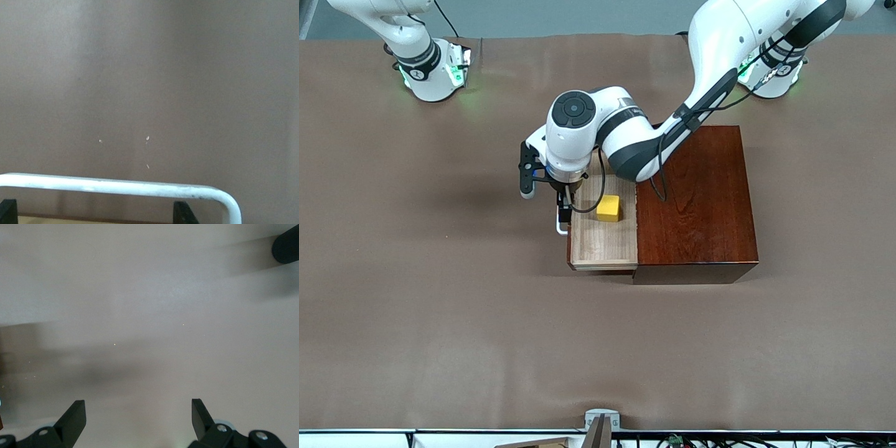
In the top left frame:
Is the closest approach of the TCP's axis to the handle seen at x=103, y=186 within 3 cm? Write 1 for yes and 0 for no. 1
